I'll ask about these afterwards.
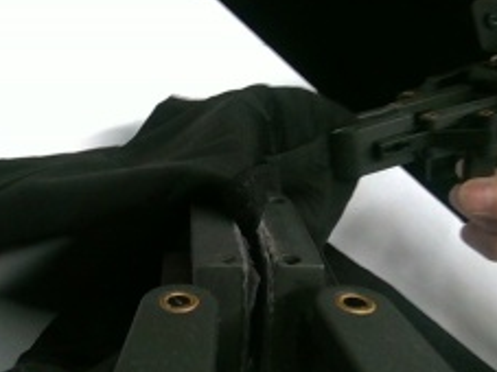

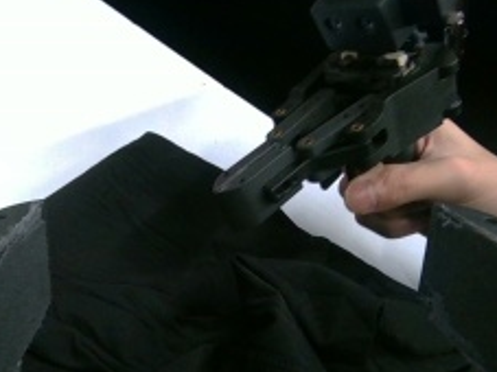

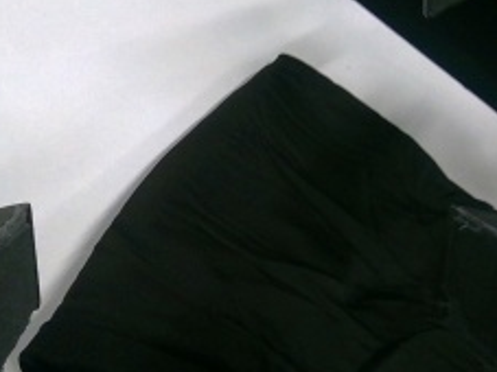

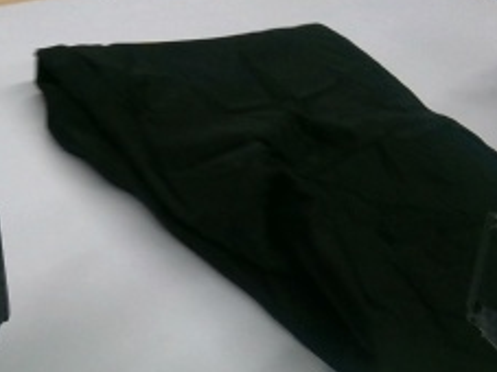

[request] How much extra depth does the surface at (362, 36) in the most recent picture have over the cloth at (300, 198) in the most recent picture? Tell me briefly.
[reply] My estimate is 0.174m.
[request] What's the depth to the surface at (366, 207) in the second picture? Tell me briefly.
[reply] 0.254m.
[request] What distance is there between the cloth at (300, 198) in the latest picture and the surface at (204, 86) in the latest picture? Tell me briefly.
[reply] roughly 0.097m
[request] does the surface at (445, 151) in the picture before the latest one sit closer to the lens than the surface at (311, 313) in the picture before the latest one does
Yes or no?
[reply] No
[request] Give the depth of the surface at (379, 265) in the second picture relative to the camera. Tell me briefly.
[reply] Roughly 0.359m.
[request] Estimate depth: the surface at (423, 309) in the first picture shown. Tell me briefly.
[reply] Somewhere near 0.307m.
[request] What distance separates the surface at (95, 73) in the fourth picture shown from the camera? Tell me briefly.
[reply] Roughly 0.259m from the viewpoint.
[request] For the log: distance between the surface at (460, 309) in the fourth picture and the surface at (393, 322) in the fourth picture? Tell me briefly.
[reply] Straight line: 0.033m.
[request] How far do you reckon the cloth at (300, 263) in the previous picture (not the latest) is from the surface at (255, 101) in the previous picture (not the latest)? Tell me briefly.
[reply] About 0.088m, straight-line.
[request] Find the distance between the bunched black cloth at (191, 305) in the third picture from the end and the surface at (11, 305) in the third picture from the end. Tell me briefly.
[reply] Just about 0.151m.
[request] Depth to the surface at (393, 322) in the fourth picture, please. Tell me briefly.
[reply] Around 0.194m.
